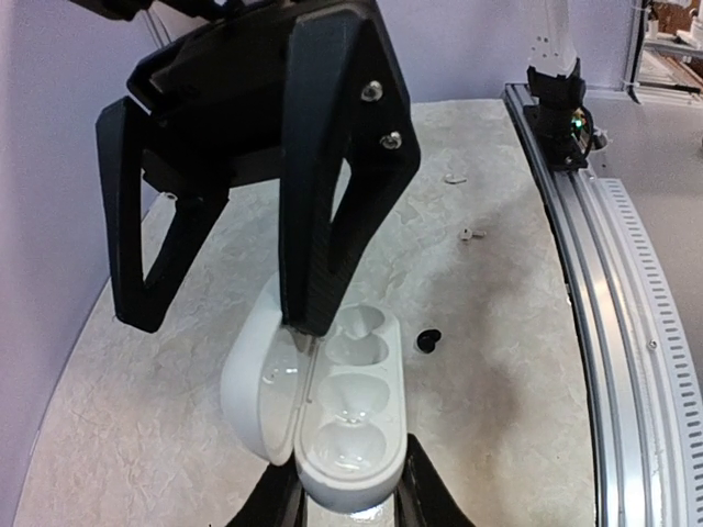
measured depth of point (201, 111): 12.2 centimeters.
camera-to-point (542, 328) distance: 35.7 centimeters.
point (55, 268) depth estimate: 48.0 centimeters.
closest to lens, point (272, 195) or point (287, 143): Point (287, 143).
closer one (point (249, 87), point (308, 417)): Point (308, 417).
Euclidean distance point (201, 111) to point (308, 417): 10.9 centimeters.
